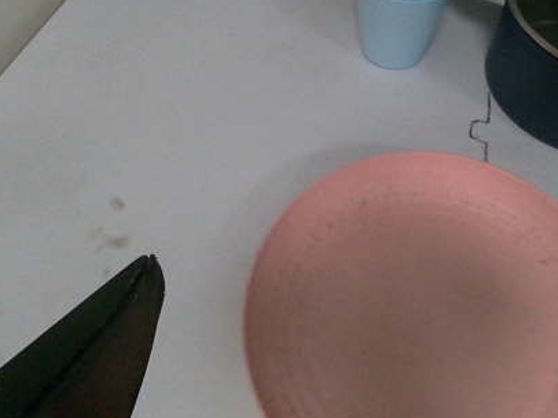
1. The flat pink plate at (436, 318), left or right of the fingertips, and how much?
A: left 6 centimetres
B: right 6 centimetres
B
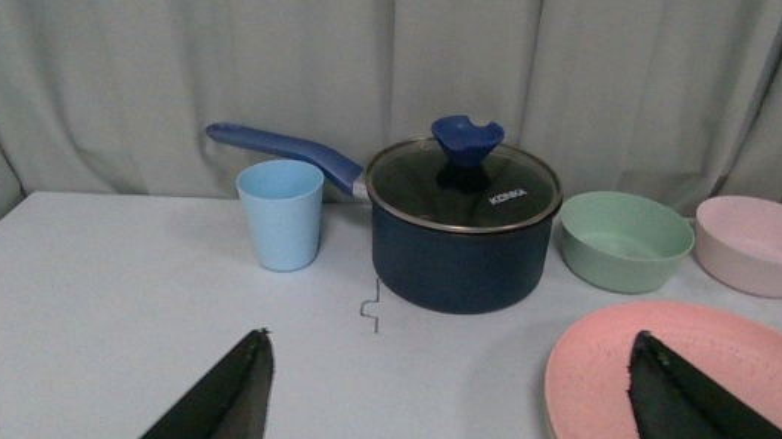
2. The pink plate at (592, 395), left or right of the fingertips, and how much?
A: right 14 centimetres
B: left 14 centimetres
A
